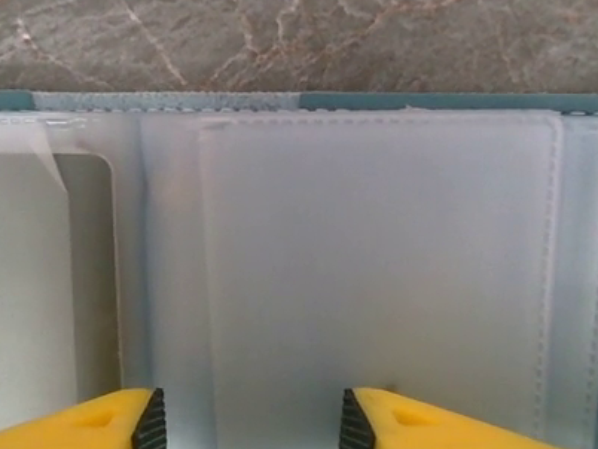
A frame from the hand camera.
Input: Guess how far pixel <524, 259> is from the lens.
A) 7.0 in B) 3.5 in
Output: B
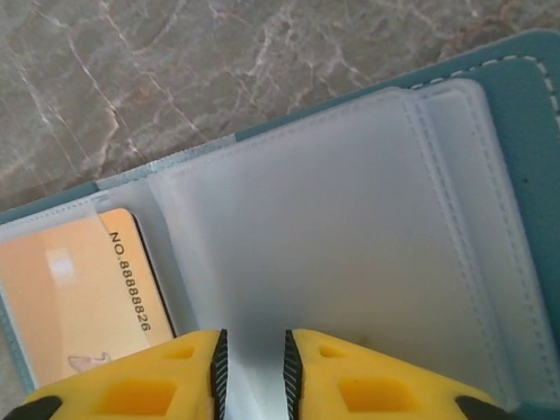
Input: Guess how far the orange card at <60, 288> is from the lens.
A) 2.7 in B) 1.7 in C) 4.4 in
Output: C
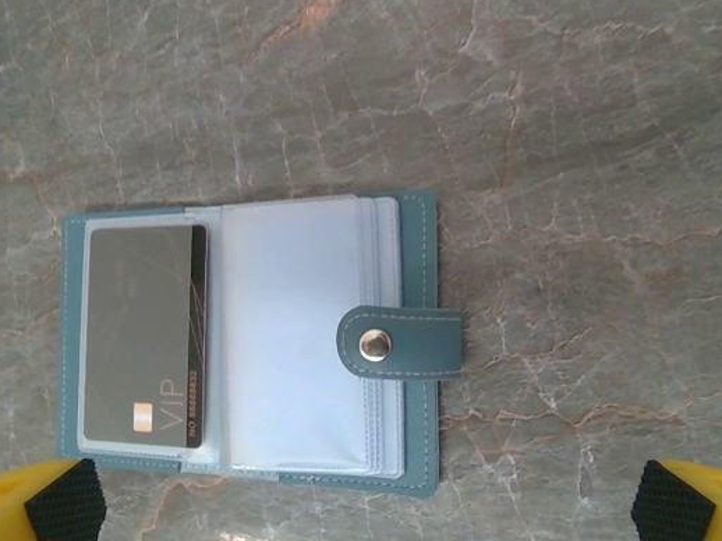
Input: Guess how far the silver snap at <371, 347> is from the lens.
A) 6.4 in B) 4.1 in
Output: A
